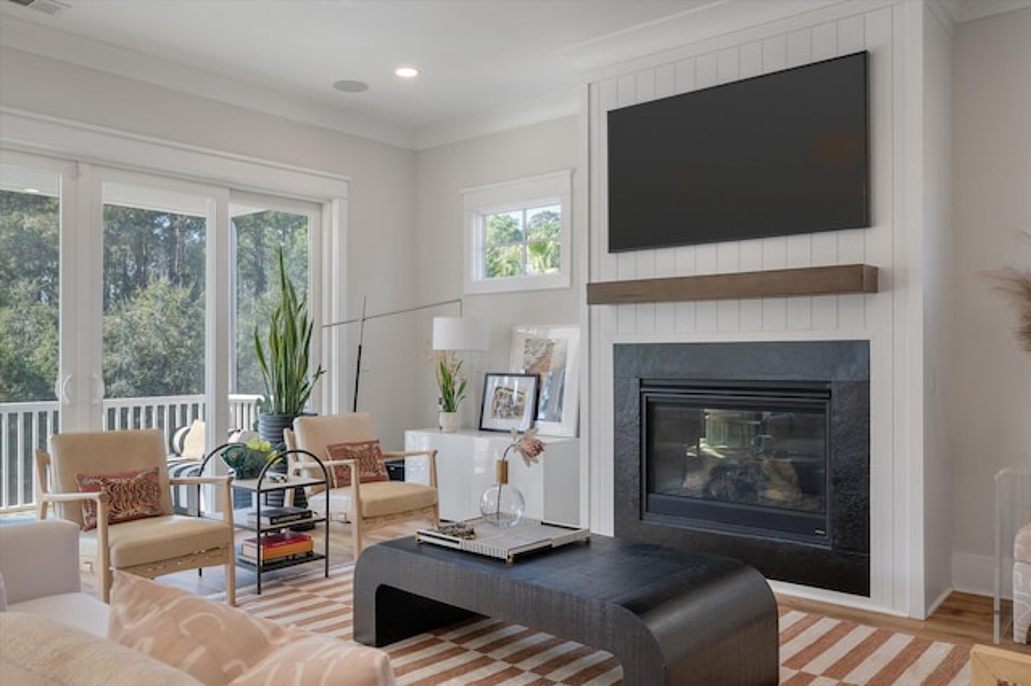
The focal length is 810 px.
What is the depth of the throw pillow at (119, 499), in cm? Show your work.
Edge pixels: (81, 503), (161, 495)
Real size ~ 35.3 cm
Size in pixels = sqrt((161 - 81)**2 + (503 - 495)**2) = 80 px
Distance = focal length * real size / size in pixels = 810 * 35.3 / 80 = 357.4 cm
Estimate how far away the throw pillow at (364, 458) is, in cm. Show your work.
Edge pixels: (332, 476), (386, 468)
Real size ~ 31.7 cm
Size in pixels = sqrt((386 - 332)**2 + (476 - 468)**2) = 55 px
Distance = focal length * real size / size in pixels = 810 * 31.7 / 55 = 466.9 cm
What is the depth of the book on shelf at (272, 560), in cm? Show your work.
Edge pixels: (238, 559), (315, 556)
Real size ~ 38.3 cm
Size in pixels = sqrt((315 - 238)**2 + (559 - 556)**2) = 77 px
Distance = focal length * real size / size in pixels = 810 * 38.3 / 77 = 402.9 cm
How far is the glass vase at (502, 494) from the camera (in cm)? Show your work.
Edge pixels: (502, 459), (502, 527)
Real size ~ 28.2 cm
Size in pixels = 527 - 459 = 68 px
Distance = focal length * real size / size in pixels = 810 * 28.2 / 68 = 335.9 cm
